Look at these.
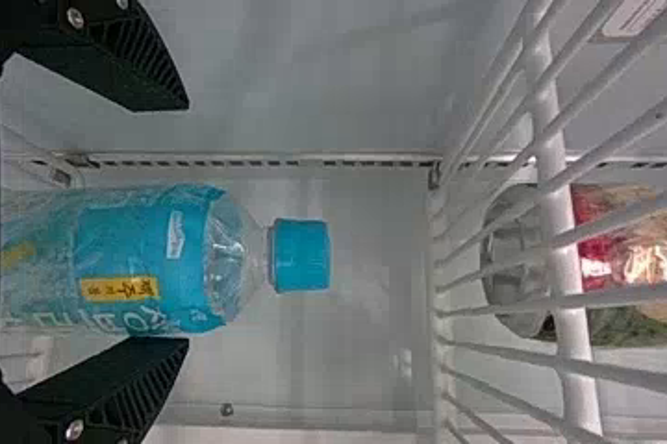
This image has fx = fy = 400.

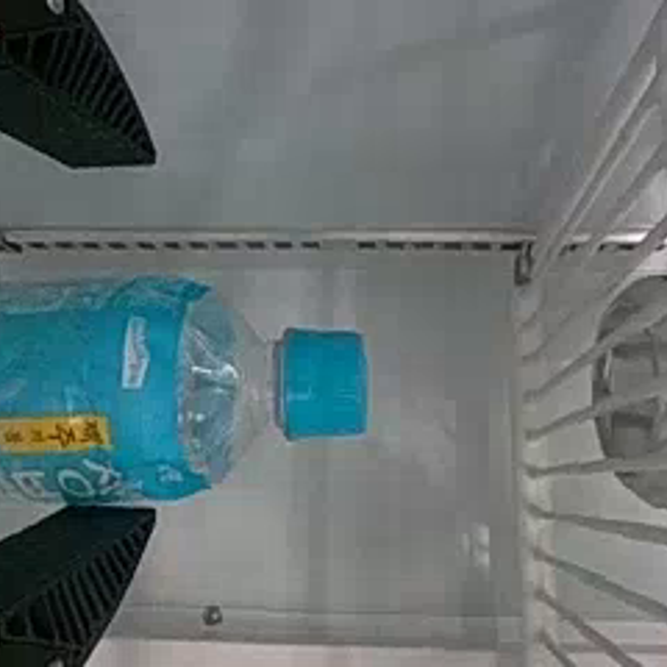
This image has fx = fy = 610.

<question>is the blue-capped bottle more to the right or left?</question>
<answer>left</answer>
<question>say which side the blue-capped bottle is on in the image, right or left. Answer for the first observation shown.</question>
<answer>left</answer>
